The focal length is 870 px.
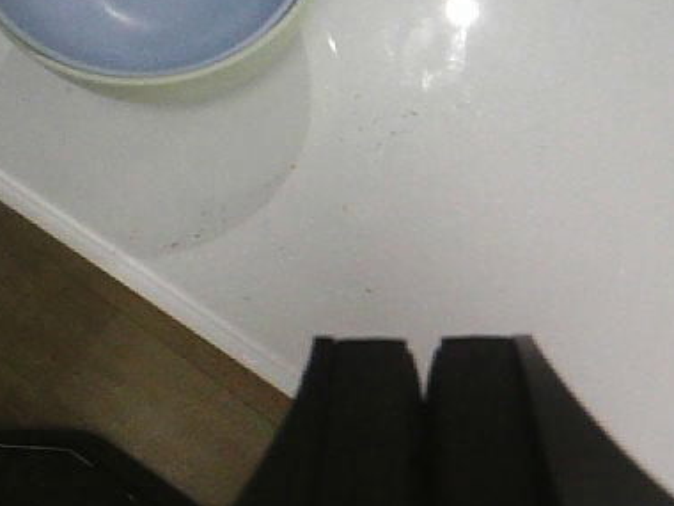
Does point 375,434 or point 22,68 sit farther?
point 22,68

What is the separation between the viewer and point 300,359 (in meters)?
0.34

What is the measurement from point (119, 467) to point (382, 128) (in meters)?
0.86

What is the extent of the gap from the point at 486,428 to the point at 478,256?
0.26 m

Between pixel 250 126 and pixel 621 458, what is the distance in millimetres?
303

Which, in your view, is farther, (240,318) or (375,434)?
(240,318)

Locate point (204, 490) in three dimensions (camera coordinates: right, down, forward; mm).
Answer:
(-158, 286, 1117)

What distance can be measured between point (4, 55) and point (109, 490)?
2.363 feet

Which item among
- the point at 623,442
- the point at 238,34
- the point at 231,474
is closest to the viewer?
the point at 623,442

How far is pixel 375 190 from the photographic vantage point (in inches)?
14.31

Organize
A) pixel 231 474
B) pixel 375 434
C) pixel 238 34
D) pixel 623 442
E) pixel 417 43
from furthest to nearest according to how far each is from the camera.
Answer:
1. pixel 231 474
2. pixel 417 43
3. pixel 238 34
4. pixel 623 442
5. pixel 375 434

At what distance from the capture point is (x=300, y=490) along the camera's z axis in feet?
0.28

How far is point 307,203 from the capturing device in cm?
36.3

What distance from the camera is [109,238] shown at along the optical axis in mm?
361

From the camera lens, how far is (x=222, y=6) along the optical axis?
0.37 metres

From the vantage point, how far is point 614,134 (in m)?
0.37

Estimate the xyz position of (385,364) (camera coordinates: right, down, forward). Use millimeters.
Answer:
(6, 13, 106)

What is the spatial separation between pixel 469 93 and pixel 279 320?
5.03 inches

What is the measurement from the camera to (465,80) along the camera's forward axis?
1.238 feet

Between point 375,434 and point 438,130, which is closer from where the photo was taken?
point 375,434

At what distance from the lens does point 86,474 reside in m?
1.03

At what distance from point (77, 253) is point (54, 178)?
3.3 cm

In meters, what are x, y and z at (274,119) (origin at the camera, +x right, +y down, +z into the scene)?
(-0.027, -0.057, 0.374)
